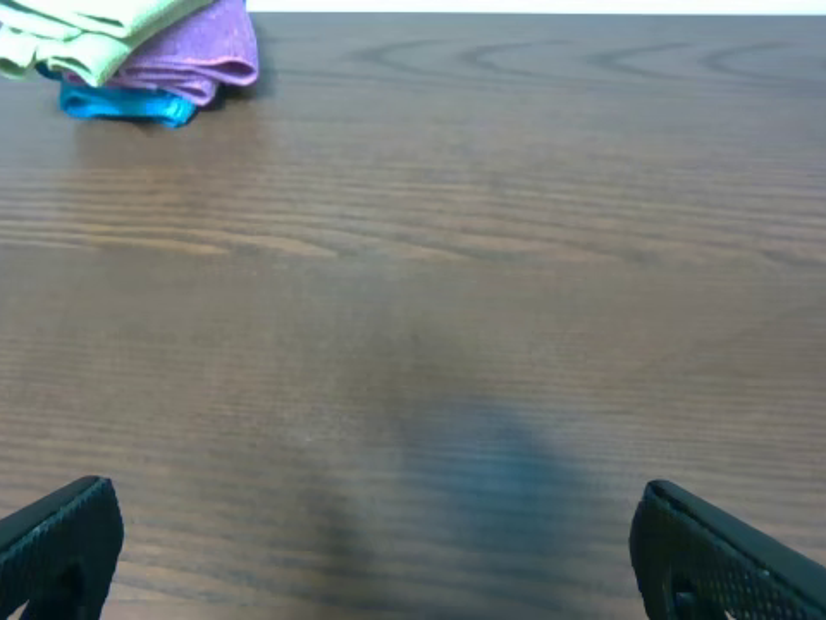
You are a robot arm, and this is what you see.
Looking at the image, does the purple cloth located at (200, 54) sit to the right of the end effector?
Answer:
no
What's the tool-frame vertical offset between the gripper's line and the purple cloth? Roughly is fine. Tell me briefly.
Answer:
62 mm up.
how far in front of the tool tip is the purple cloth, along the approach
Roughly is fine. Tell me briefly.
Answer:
Estimated 348 mm.
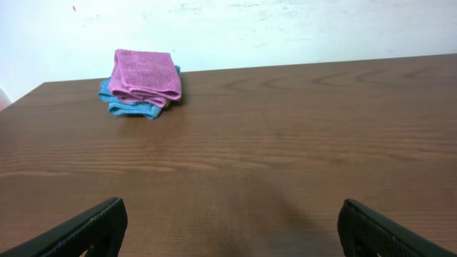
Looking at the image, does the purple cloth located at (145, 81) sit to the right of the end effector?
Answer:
no
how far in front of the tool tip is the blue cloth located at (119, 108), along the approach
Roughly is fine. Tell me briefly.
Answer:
Estimated 337 mm.
